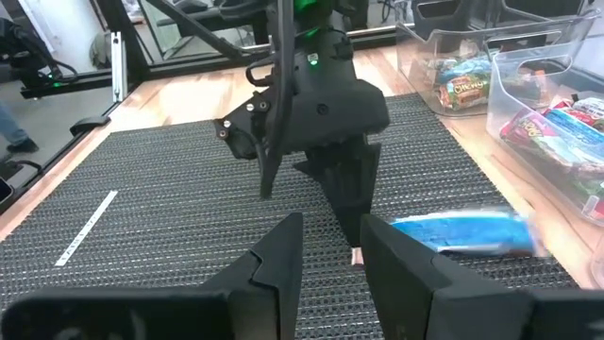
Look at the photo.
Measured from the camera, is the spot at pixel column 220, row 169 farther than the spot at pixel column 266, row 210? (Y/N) Y
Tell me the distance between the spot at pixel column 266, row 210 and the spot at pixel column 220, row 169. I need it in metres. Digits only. 0.102
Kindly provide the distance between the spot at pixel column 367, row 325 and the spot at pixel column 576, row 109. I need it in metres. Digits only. 0.326
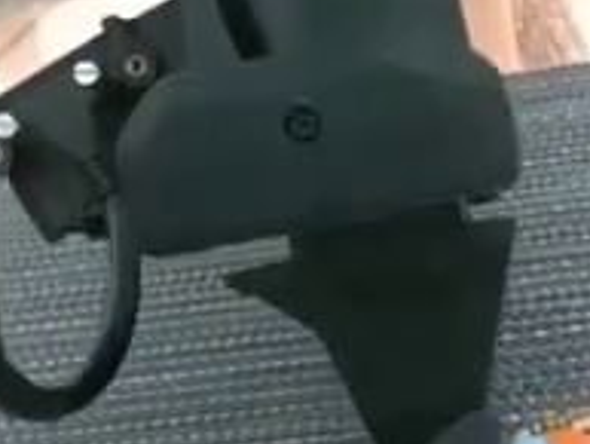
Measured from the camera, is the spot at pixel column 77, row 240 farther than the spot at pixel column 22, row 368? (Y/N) Y
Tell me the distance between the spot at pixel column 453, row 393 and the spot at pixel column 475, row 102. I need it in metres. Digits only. 0.085
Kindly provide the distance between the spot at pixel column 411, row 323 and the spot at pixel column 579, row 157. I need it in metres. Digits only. 0.202
